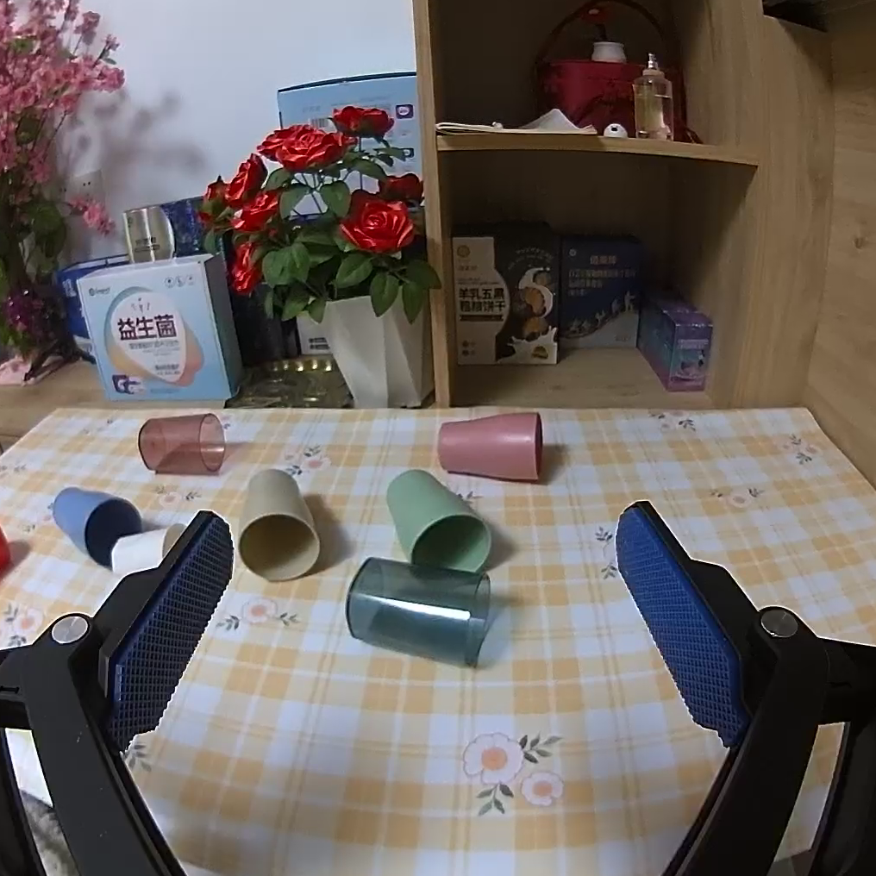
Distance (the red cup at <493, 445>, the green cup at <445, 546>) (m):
0.124
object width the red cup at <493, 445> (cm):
6.3
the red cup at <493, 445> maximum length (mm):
109
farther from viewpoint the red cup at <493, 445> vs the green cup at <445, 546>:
red cup
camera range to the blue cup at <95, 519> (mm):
425
